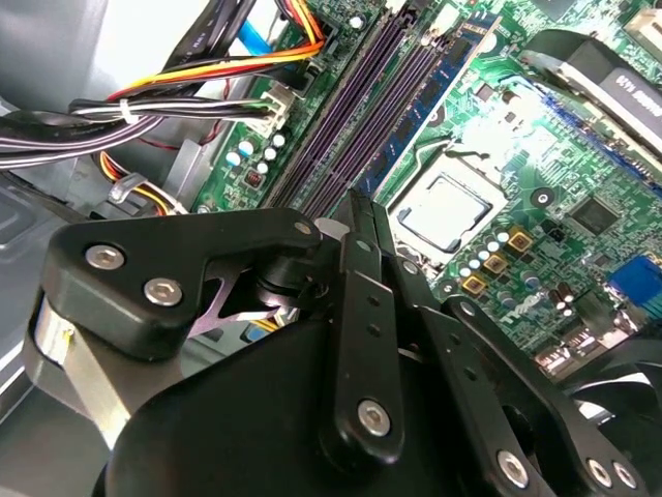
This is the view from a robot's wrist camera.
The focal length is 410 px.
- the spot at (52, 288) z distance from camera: 7.1 cm
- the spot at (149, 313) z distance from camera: 6.8 cm
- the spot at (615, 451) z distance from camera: 8.6 cm
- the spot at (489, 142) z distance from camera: 20.4 cm
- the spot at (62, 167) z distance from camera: 19.0 cm
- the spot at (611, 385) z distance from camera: 19.7 cm
